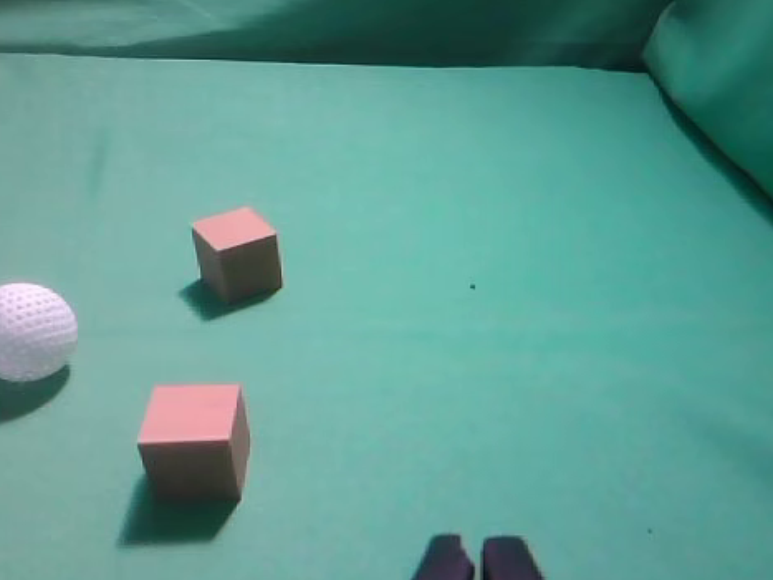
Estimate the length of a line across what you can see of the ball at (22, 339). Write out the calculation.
True span ≈ 4.1 cm
Endpoints: (22, 282), (22, 383)
Span in pixels = 383 - 282 = 101 px
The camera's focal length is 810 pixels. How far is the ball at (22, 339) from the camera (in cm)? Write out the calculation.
Depth = focal length × true span / span in pixels = 810 × 4.1 / 101 = 32.9 cm
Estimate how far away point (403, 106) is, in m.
0.59
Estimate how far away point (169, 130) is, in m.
0.54
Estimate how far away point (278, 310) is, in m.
0.39
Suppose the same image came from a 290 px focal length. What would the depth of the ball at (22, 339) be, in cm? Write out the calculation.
Depth = focal length × true span / span in pixels = 290 × 4.1 / 101 = 11.8 cm
